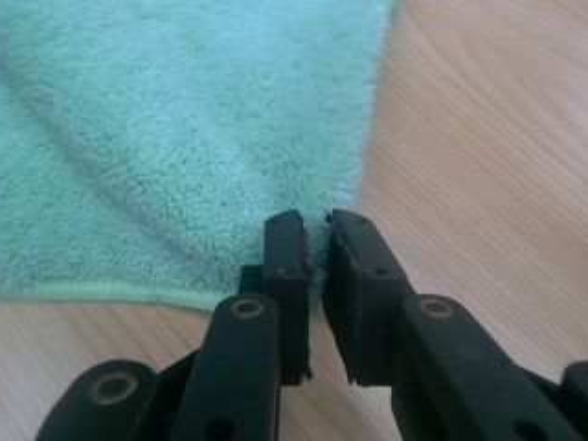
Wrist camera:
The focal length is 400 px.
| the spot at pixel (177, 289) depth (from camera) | 10.3 centimeters |
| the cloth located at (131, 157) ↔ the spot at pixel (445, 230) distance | 10.1 centimeters |
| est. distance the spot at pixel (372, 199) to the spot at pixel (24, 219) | 10.4 centimeters |
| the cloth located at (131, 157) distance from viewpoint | 11.7 centimeters |
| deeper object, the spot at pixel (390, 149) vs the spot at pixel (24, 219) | The spot at pixel (390, 149) |
